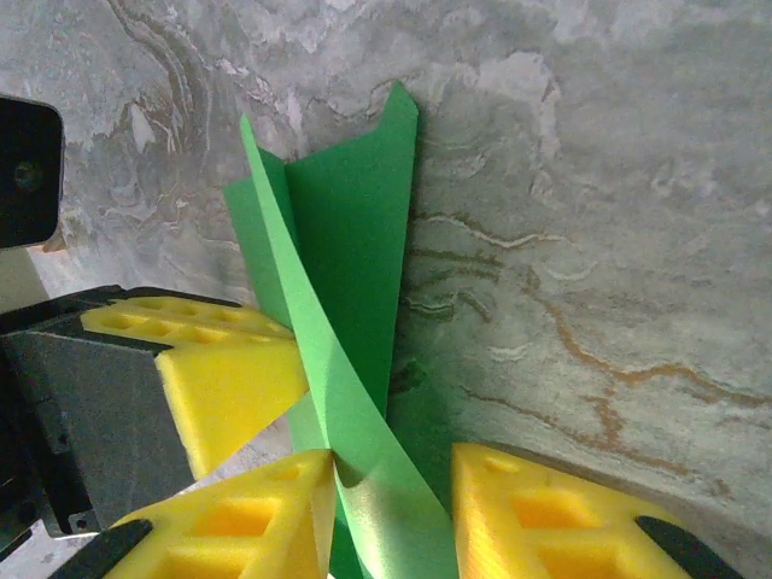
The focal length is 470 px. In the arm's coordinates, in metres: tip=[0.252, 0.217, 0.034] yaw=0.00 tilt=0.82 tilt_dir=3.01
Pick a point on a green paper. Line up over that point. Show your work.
Green paper: at (401, 527)
Going straight down, the gripper lands at: (400, 463)
Offset right in the picture ≈ -0.001 m
Offset up in the picture ≈ -0.018 m
Picture right, in the arm's axes = (cos(yaw), sin(yaw)) = (cos(0.00), sin(0.00)) = (1.000, 0.000)
Picture up, in the arm's axes = (-sin(yaw), cos(yaw)) = (0.000, 1.000)
Move = offset right · picture right + offset up · picture up = -0.001 · (1.000, 0.000) + (-0.018) · (0.000, 1.000) = (-0.001, -0.018) m
Goal = tip + move = (0.252, 0.217) + (-0.001, -0.018) = (0.251, 0.199) m
Length of the move = √((-0.001)² + (-0.018)²) = 0.018 m
Lined up already (within 0.02 m)? 0.018 < 0.02, so yes
